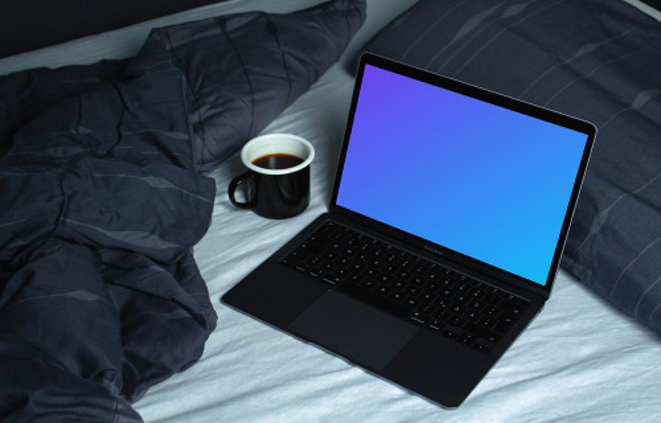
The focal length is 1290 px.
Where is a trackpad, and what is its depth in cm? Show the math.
Pixel: (353, 329)
Opposite edges: (296, 317), (405, 344)
Apparent size = sqrt((405 - 296)**2 + (344 - 317)**2) = 112 px
Real size ~ 12.1 cm
Distance = focal length * real size / apparent size = 1290 * 12.1 / 112 = 139.4 cm
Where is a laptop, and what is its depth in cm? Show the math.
Pixel: (428, 233)
Opposite edges: (333, 352), (529, 103)
Apparent size = sqrt((529 - 333)**2 + (352 - 103)**2) = 317 px
Real size ~ 35.4 cm
Distance = focal length * real size / apparent size = 1290 * 35.4 / 317 = 144.1 cm
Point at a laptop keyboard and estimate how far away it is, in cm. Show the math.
Pixel: (409, 284)
Opposite edges: (300, 245), (512, 324)
Apparent size = sqrt((512 - 300)**2 + (324 - 245)**2) = 226 px
Real size ~ 25.2 cm
Distance = focal length * real size / apparent size = 1290 * 25.2 / 226 = 143.8 cm
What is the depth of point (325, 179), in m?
1.64
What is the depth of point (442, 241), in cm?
147.9
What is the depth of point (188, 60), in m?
1.74
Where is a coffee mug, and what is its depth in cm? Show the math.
Pixel: (275, 176)
Opposite edges: (259, 214), (290, 134)
Apparent size = sqrt((290 - 259)**2 + (214 - 134)**2) = 86 px
Real size ~ 10.4 cm
Distance = focal length * real size / apparent size = 1290 * 10.4 / 86 = 156.0 cm
